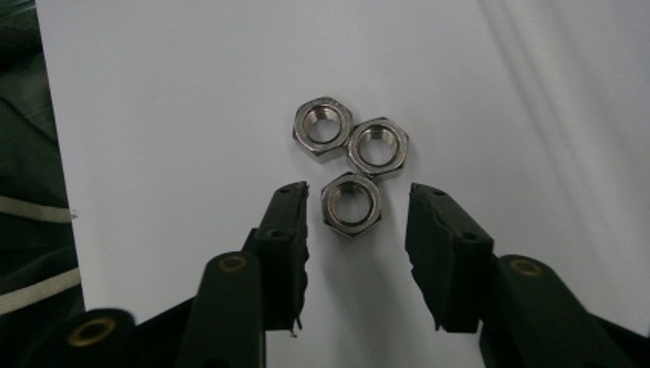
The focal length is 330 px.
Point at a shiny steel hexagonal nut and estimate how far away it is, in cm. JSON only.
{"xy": [380, 128], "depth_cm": 12.1}
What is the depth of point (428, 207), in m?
0.082
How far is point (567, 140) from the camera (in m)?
0.124
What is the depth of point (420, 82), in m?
0.134
